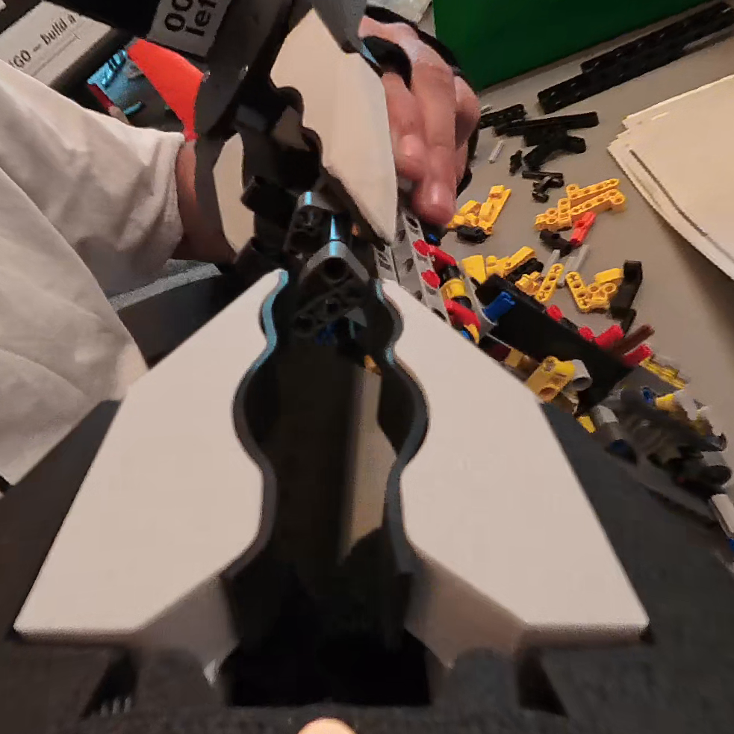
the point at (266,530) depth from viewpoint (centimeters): 7.4
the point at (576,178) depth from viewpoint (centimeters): 42.6
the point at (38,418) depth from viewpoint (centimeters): 33.1
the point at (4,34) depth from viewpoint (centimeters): 64.2
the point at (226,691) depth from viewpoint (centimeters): 28.5
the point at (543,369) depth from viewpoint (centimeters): 19.5
